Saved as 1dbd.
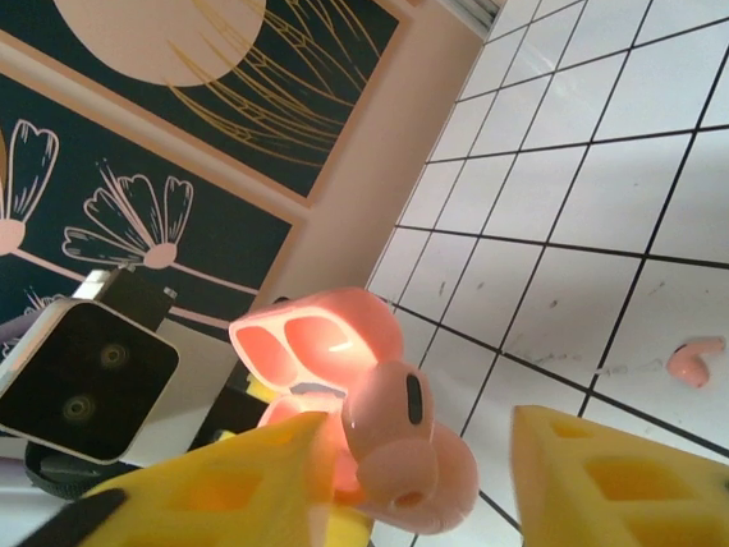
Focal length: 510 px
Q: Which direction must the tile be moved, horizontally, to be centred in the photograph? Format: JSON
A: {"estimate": "left"}
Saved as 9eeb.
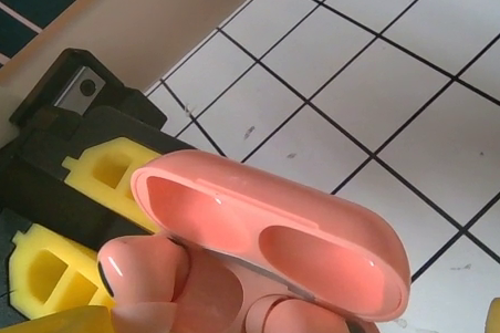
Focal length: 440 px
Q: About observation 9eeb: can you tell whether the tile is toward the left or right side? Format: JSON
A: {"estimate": "right"}
